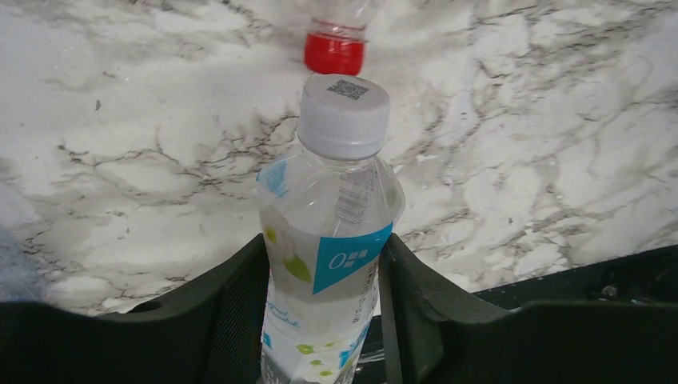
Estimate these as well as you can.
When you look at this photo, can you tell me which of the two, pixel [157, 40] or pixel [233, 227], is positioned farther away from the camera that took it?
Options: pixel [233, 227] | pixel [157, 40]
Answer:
pixel [233, 227]
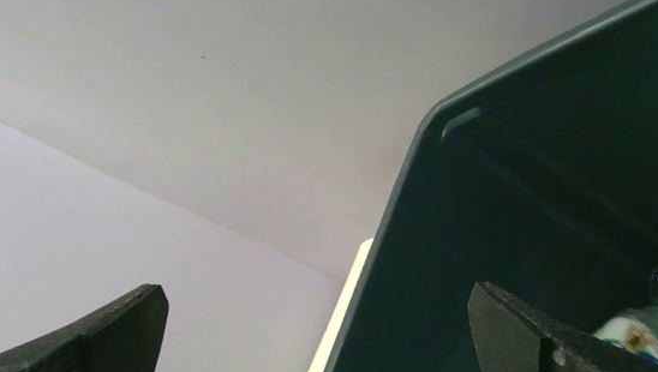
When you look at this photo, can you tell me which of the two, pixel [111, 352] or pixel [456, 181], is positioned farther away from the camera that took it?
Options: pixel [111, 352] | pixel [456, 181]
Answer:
pixel [456, 181]
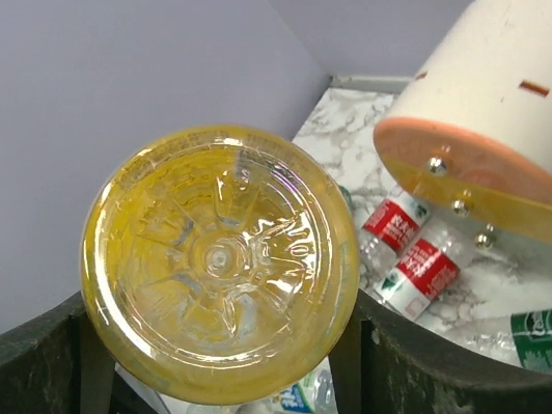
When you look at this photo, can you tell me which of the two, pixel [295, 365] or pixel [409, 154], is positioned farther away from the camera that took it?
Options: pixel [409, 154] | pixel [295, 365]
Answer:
pixel [409, 154]
